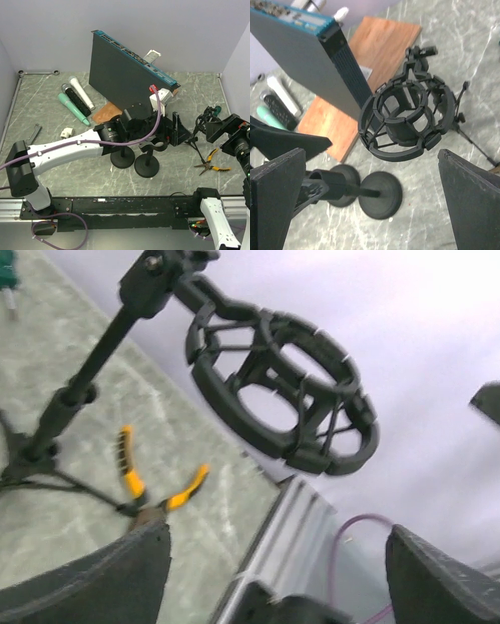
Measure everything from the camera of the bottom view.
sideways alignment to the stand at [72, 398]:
141 mm left
